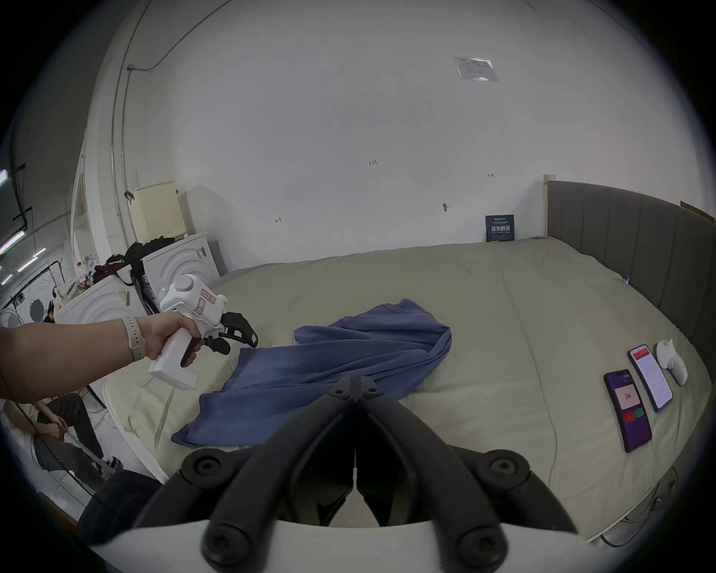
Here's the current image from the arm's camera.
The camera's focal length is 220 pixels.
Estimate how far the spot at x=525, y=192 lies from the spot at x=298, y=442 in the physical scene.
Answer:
Roughly 53.1 inches.
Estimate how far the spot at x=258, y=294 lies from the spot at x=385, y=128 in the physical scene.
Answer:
Roughly 40.0 inches.
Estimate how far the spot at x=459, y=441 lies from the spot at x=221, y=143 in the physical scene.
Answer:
Roughly 72.9 inches.
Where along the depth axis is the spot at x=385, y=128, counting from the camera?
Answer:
That's 35.9 inches.
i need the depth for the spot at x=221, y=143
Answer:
The camera is 43.0 inches from the spot at x=221, y=143.
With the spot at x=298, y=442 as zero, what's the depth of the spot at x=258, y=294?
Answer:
Looks like 30.9 inches.
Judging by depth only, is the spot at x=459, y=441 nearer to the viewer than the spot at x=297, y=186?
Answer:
Yes
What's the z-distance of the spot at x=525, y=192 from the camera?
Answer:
Around 34.0 inches.
